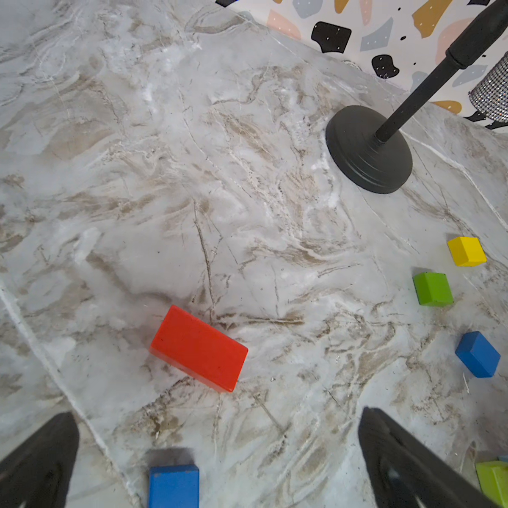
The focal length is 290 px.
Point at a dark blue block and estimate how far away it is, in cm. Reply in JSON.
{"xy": [174, 486], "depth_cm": 17.2}
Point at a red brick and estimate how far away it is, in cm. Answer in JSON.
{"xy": [199, 349], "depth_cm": 18.8}
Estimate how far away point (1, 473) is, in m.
0.07
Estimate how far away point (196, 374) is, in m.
0.19
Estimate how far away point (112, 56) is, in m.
0.29
